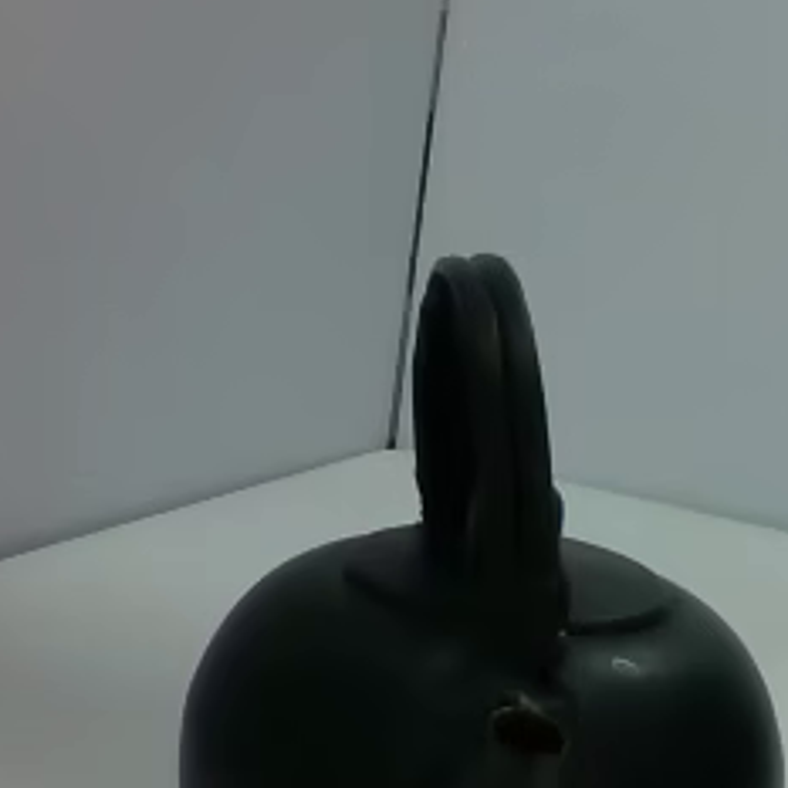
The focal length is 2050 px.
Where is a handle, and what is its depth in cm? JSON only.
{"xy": [481, 387], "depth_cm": 40.4}
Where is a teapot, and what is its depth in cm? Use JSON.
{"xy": [488, 759], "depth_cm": 39.4}
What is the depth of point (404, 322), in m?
0.98
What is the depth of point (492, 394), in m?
0.40
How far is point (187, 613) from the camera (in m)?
0.70
